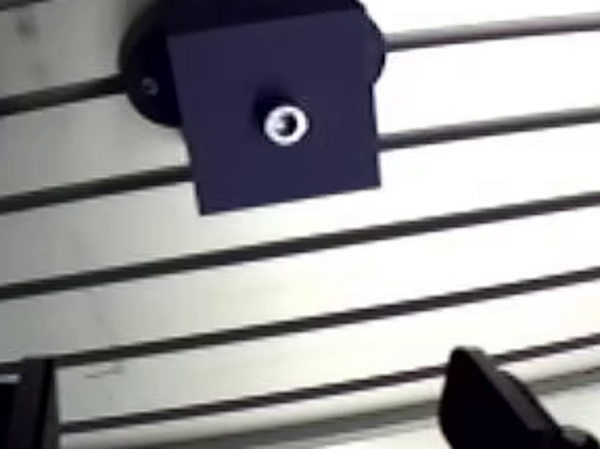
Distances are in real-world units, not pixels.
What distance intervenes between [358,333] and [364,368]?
0.086ft

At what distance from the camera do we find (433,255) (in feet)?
1.407

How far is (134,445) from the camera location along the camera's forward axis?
46.2cm

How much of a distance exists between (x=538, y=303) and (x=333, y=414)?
0.456 ft

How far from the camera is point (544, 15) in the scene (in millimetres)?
373

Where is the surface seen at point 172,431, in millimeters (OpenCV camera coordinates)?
(-74, 122, 460)

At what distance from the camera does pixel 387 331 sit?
0.448 meters

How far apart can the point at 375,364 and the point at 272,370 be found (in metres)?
0.060

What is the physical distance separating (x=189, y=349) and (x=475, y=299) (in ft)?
0.540

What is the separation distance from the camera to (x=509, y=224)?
42.8 centimetres

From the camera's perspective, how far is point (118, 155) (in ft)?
1.219

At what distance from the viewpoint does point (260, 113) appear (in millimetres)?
299

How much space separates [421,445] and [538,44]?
249mm

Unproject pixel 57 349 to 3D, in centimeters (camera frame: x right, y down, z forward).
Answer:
(-13.1, 6.8, 41.8)

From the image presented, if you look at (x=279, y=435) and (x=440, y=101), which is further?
(x=279, y=435)

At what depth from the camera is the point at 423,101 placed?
1.263ft

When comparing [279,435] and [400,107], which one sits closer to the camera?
[400,107]

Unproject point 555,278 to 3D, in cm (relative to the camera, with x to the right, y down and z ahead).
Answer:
(15.2, 2.9, 45.5)

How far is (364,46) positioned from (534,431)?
0.602ft

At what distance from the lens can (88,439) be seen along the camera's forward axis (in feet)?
1.500

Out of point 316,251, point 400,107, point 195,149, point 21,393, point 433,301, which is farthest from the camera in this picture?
point 433,301

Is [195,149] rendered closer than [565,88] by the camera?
Yes

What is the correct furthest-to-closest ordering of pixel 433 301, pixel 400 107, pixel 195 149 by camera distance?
pixel 433 301, pixel 400 107, pixel 195 149
